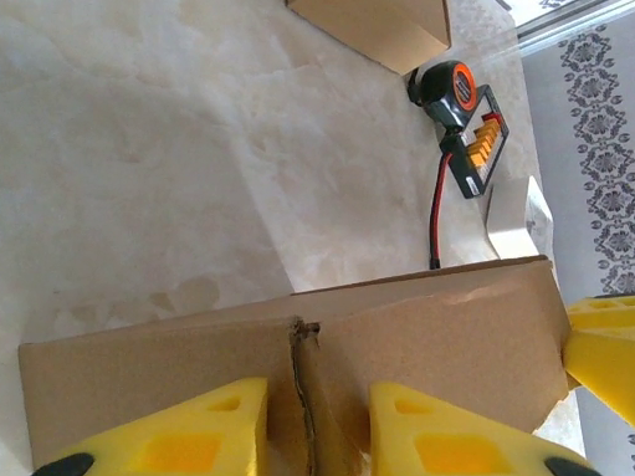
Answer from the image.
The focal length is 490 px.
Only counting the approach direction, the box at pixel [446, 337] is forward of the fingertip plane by 3.3 cm.
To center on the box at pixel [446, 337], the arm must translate right.
